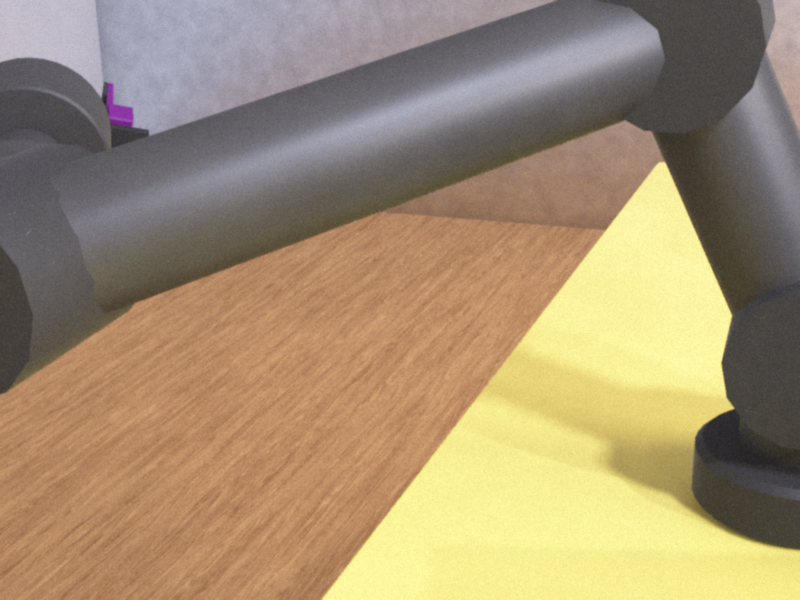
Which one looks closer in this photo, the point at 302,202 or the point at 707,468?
the point at 302,202

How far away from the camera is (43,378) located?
299.2 cm

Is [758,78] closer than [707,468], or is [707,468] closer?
[758,78]

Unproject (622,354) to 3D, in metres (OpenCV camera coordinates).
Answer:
(0.161, 0.039, 0.890)

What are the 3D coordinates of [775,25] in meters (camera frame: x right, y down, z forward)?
(1.122, -0.820, 3.676)

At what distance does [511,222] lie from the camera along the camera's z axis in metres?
4.162

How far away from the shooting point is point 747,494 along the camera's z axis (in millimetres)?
642

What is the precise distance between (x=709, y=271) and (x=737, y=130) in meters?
0.472

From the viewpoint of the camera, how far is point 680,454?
74.3cm

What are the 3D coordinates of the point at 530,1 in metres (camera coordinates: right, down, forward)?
(0.413, -0.945, 3.893)

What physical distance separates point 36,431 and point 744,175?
2352 millimetres

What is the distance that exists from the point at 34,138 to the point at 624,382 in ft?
1.410

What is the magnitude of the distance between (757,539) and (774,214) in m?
0.173

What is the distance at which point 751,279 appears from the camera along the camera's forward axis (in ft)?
2.046

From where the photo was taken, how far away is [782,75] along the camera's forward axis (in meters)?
3.717

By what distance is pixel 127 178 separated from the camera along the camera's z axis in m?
0.511

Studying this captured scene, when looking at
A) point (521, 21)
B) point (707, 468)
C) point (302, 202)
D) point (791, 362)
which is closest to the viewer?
point (302, 202)

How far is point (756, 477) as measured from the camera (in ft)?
2.108

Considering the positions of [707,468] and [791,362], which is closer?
[791,362]

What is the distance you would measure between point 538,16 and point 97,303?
24.3cm

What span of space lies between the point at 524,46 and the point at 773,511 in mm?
272

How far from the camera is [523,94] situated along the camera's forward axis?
1.843 feet

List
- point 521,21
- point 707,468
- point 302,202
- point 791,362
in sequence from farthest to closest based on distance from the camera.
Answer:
point 707,468, point 791,362, point 521,21, point 302,202
